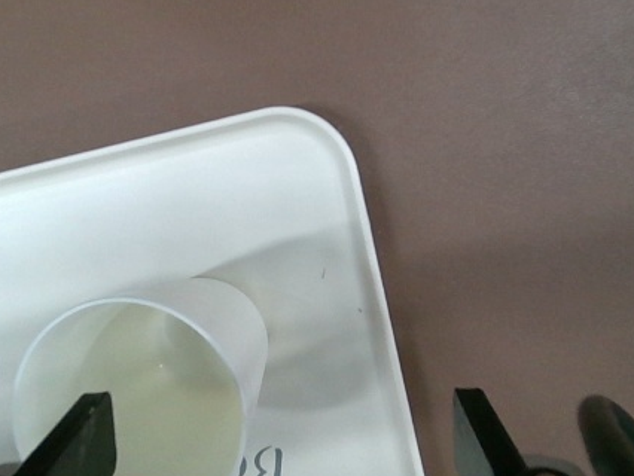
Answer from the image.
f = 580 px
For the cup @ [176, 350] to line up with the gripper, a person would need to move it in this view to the right.
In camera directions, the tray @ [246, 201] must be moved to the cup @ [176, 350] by 3.3 cm left, 6.8 cm down and 0.7 cm forward.
